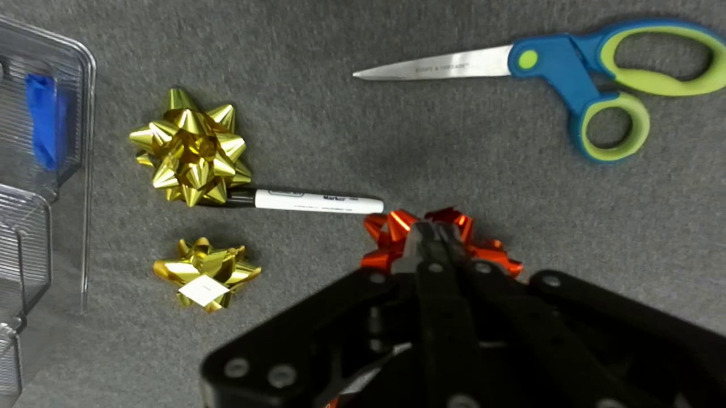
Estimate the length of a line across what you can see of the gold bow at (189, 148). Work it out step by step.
Real span ≈ 6.7 cm
Endpoints: (171, 89), (205, 198)
Apparent span = √((205 − 171)² + (198 − 89)²) = 114 px
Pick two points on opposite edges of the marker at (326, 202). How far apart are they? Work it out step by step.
Real span ≈ 10.5 cm
Endpoints: (227, 197), (383, 206)
Apparent span = √((383 − 227)² + (206 − 197)²) = 156 px
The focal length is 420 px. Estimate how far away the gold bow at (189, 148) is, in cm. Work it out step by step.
Distance from the camera = focal length × real span / apparent span = 420 × 6.7 / 114 = 24.7 cm
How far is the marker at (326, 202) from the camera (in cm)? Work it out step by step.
Distance from the camera = focal length × real span / apparent span = 420 × 10.5 / 156 = 28.3 cm
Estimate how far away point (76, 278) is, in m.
0.33
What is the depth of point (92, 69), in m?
0.24
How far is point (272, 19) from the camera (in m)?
0.23
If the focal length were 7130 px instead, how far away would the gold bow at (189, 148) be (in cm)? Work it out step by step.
Distance from the camera = focal length × real span / apparent span = 7130 × 6.7 / 114 = 419.0 cm
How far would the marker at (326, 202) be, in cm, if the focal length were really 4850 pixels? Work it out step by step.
Distance from the camera = focal length × real span / apparent span = 4850 × 10.5 / 156 = 326.4 cm
